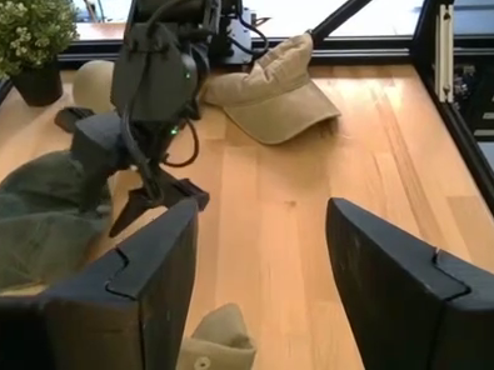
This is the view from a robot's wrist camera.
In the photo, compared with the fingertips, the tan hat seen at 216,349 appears lower.
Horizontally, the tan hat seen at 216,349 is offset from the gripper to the left.
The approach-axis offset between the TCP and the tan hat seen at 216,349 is 69 millimeters.
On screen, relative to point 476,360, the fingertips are higher.
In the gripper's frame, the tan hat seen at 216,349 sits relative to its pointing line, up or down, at 118 millimeters down.
